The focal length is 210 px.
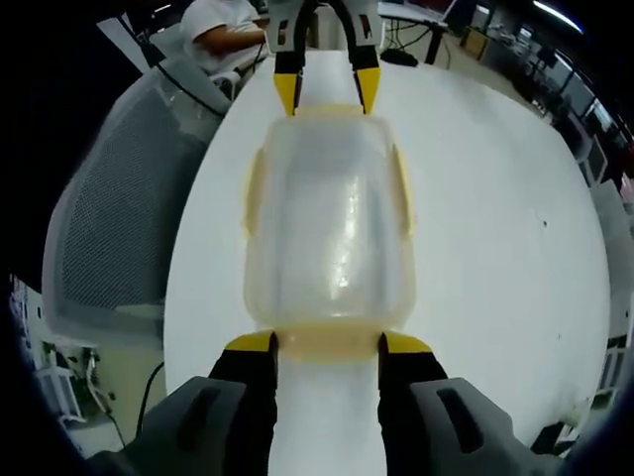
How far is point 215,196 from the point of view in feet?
0.781

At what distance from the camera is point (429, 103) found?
0.298 metres

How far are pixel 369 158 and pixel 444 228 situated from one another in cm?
11.9

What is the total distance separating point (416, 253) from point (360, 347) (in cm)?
13.1

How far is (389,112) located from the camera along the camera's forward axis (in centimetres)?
28.3

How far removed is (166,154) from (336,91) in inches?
11.88

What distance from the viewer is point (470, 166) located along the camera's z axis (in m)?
0.247

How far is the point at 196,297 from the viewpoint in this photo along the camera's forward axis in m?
0.198

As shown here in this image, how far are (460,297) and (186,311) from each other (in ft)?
1.006

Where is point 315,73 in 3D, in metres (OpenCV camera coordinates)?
(-0.020, -0.346, 0.334)

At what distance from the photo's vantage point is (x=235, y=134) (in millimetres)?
275

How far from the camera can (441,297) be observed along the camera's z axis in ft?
0.626

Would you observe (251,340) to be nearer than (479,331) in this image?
Yes

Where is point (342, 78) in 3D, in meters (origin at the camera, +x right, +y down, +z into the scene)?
(0.033, -0.319, 0.323)

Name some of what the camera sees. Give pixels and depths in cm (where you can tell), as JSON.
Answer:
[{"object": "yellow end latch", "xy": [327, 344], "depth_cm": 11.4}, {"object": "person", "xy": [223, 25]}, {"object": "grey mesh office chair", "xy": [109, 228]}, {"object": "container", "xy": [329, 228]}]

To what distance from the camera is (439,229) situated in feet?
0.707

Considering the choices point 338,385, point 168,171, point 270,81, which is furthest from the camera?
point 270,81

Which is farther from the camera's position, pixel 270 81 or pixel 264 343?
pixel 270 81
